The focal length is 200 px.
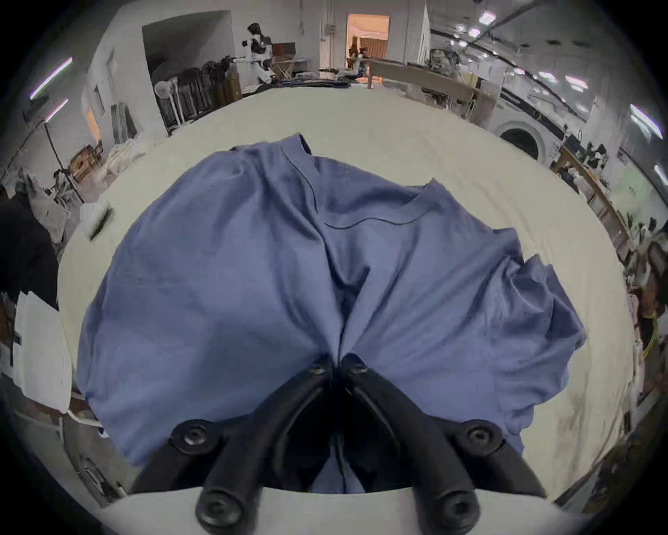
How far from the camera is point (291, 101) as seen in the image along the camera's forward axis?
40.3 centimetres

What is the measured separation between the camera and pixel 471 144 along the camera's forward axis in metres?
0.353

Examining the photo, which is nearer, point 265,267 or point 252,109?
point 265,267

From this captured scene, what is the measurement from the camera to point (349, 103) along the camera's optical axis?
16.03 inches

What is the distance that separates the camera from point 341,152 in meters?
0.241

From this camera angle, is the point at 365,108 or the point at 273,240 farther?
the point at 365,108

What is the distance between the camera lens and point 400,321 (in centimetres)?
15.4

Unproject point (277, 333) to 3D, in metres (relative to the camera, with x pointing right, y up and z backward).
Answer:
(-0.044, -0.051, -0.143)

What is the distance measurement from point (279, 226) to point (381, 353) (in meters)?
0.142

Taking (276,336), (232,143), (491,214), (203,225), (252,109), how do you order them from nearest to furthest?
(276,336) → (203,225) → (491,214) → (232,143) → (252,109)

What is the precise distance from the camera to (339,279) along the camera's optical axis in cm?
16.4

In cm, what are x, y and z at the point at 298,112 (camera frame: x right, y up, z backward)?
(-7.7, 33.8, -34.1)

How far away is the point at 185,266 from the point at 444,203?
0.937 ft

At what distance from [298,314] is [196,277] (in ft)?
0.342

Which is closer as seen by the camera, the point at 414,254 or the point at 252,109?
the point at 414,254

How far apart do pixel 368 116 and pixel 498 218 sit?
332 millimetres

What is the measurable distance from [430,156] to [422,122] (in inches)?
8.91

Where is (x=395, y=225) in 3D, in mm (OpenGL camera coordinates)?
(61, 42, -188)

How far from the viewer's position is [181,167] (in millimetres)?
219

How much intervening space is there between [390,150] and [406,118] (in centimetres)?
24.0

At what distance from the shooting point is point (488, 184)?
0.249 meters

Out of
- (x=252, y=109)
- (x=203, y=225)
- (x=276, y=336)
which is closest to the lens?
(x=276, y=336)

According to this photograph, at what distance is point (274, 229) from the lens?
17.7cm
